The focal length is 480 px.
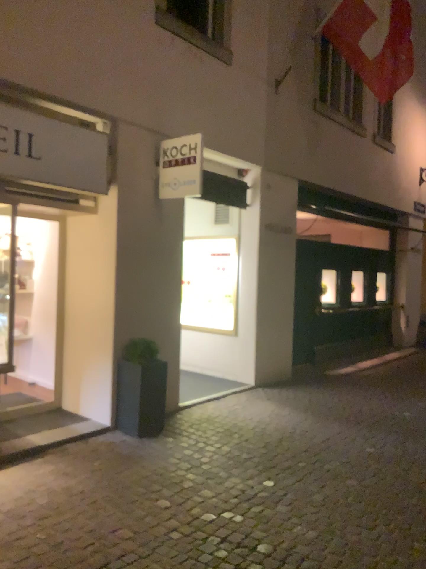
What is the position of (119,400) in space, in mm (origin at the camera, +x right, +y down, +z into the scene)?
(-923, 1215, 4785)

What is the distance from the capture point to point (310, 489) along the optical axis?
3629mm

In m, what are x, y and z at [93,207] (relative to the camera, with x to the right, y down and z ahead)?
(-1.20, -0.72, 4.84)

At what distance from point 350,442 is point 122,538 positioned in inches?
98.4

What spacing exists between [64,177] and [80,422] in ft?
7.81

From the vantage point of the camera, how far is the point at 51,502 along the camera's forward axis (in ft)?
11.0

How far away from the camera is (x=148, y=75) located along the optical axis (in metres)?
4.93

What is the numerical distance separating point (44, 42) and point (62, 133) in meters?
0.74

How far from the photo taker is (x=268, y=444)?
4.50 metres

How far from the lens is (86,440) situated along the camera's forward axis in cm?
444

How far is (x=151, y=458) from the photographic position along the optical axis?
4152 mm

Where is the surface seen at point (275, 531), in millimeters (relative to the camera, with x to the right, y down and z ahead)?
(396, 1588, 3010)

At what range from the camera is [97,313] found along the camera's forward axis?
4945mm

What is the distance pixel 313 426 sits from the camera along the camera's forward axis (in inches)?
195

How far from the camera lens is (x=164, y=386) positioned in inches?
196

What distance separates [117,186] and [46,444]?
2.50 meters

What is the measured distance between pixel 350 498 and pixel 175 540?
1349mm

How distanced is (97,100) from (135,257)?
61.3 inches
